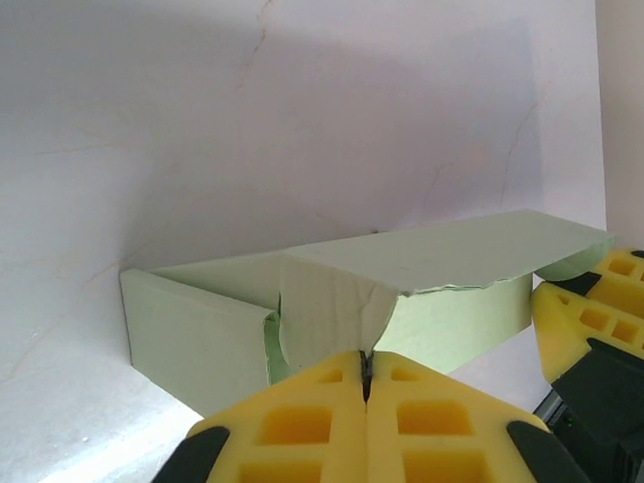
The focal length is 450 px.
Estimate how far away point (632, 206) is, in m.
0.68
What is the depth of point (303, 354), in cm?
11.0
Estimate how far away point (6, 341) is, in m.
0.15
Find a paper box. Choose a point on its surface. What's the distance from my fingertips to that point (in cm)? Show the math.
Where the fingertips would meet: at (368, 376), depth ≈ 9.4 cm
Paper box: at (218, 344), depth ≈ 12.8 cm
Ahead = object depth - fingertip depth = 12.8 - 9.4 = 3.4 cm
Right of the fingertips ≈ -4.3 cm
Down from the fingertips ≈ 0.4 cm
Total distance = sqrt(ahead^2 + right^2 + down^2) = sqrt(3.4^2 + (-4.3)^2 + 0.4^2) = 5.5 cm
